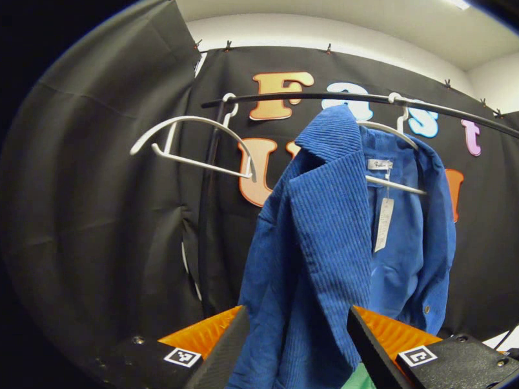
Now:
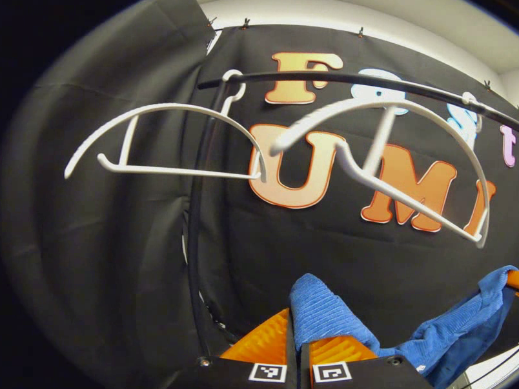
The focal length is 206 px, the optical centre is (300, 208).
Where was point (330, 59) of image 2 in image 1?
[302, 77]
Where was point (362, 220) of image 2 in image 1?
hidden
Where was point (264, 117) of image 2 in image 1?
[250, 132]
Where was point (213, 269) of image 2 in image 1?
[211, 273]
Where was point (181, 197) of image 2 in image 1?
[180, 206]
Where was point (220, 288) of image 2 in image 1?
[218, 291]
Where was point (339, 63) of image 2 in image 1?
[310, 80]
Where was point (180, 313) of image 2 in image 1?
[182, 317]
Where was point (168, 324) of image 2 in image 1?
[171, 327]
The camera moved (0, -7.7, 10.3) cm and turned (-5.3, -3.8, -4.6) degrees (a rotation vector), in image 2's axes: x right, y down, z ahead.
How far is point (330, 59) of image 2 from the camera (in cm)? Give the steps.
In image 1: (302, 77)
Lens distortion: too large to triangulate
Depth ≈ 62.7 cm
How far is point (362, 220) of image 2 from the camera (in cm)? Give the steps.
In image 1: hidden, so can't triangulate
Depth ≈ 71.2 cm
